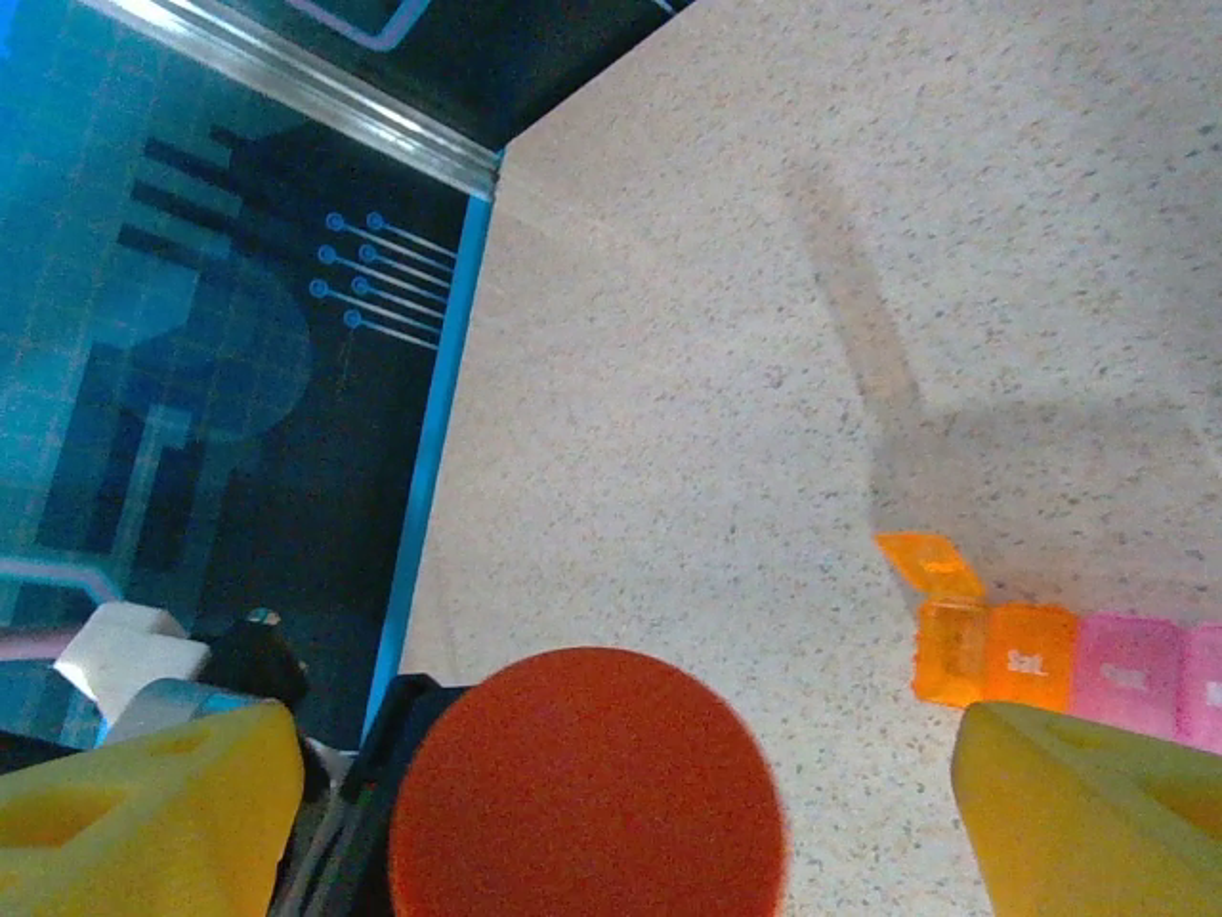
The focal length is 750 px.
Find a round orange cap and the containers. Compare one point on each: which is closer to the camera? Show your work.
Round orange cap: at (589, 793), depth ~ 9.3 cm
Containers: at (1068, 660), depth ~ 24.0 cm
Depths: 9.3 < 24.0
Answer: round orange cap
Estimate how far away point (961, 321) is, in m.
0.328
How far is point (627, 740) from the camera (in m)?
0.097
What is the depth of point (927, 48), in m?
0.379
